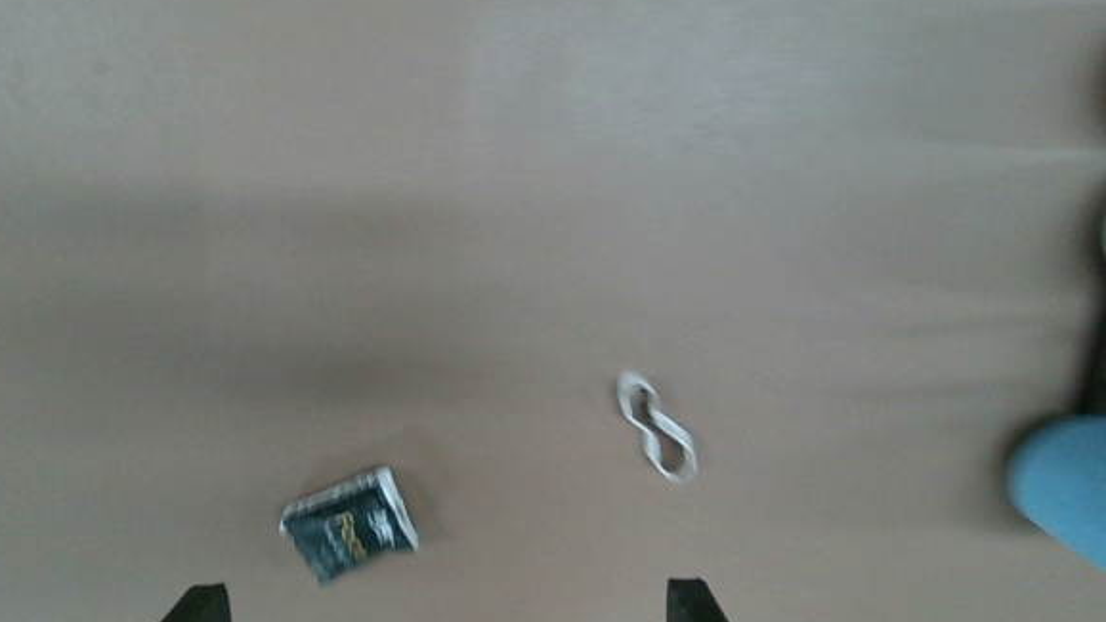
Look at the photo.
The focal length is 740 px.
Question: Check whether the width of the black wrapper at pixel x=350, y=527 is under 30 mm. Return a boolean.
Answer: False

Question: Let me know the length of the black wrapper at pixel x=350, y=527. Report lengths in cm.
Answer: Approximately 7.6 cm

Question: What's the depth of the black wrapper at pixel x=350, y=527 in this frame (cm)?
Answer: Approximately 45.9 cm

